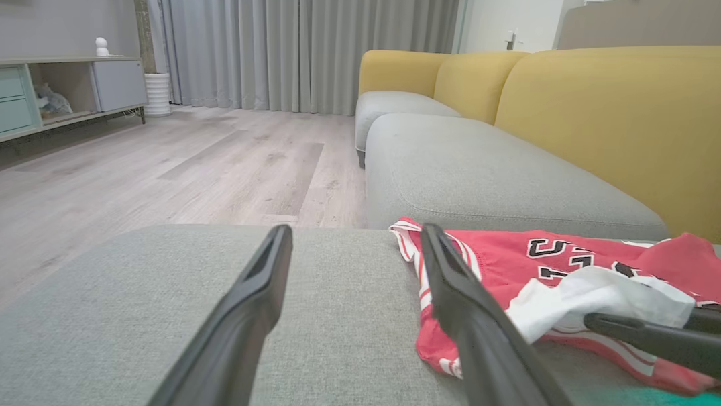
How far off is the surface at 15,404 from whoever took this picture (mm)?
Estimated at 179 mm.
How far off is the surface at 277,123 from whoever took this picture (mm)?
Estimated at 2921 mm.
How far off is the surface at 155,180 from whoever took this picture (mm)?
Estimated at 1500 mm.
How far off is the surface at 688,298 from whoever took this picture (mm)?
Estimated at 190 mm.
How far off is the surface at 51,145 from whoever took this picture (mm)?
Estimated at 1902 mm.
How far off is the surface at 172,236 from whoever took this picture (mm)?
Estimated at 387 mm.
